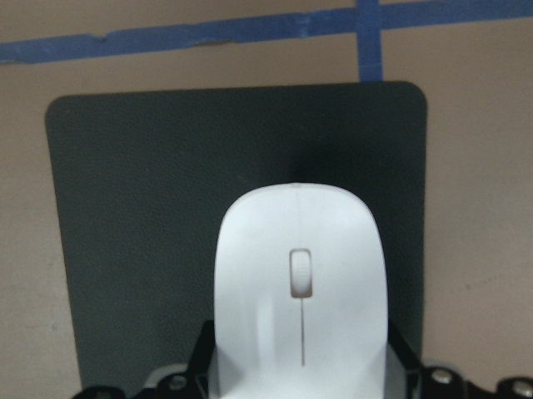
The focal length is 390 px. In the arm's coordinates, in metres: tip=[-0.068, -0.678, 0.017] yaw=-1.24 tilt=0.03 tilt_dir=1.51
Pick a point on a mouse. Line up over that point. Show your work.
Mouse: pixel (301, 278)
Spot straight below the gripper: (296, 338)
Gap right in the image: about 0.002 m
Gap up in the image: about 0.032 m
Image right, in the arm's axes = (cos(yaw), sin(yaw)) = (cos(-1.24), sin(-1.24)) = (0.325, -0.946)
Image up, in the arm's axes = (-sin(yaw), cos(yaw)) = (0.946, 0.325)
Move = gap right * image right + gap up * image up = 0.002 * (0.325, -0.946) + 0.032 * (0.946, 0.325) = (0.031, 0.009) m
New position = tip + move = (-0.068, -0.678) + (0.031, 0.009) = (-0.037, -0.669) m
Distance to move = sqrt(0.031^2 + 0.009^2) = 0.032 m
Lined up before moving (within 0.02 m)? 0.032 >= 0.02, so no
